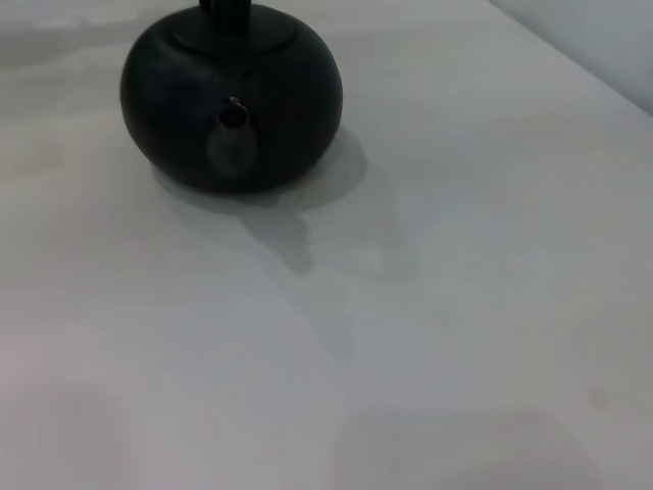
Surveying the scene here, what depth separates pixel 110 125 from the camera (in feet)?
1.331

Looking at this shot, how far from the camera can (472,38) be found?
1.726ft

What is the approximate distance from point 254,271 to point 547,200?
17.7cm

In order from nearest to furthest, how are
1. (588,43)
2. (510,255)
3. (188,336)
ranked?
1. (188,336)
2. (510,255)
3. (588,43)

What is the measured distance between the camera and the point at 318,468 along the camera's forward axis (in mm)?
238

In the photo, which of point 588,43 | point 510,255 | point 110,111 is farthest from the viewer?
point 588,43

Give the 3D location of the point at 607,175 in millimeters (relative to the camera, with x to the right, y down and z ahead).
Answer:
(169, -44, 385)

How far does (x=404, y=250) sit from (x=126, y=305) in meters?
0.142

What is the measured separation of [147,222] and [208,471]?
15.1 cm

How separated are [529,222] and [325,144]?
123 mm

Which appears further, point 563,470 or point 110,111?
point 110,111

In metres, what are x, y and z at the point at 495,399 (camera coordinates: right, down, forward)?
(0.069, 0.065, 0.264)

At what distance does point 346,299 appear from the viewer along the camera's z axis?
0.991 ft

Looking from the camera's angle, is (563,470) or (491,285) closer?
(563,470)

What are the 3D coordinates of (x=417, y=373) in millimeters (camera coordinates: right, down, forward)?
(37, 56, 272)

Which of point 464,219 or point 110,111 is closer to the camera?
point 464,219

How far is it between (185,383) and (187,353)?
1.6 cm

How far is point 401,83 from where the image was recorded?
463 millimetres

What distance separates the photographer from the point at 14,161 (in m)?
0.370

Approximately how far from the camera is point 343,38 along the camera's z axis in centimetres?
51.7

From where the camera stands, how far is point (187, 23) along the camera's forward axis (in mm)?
317

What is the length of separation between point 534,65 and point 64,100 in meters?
0.351

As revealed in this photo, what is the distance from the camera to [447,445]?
248 mm
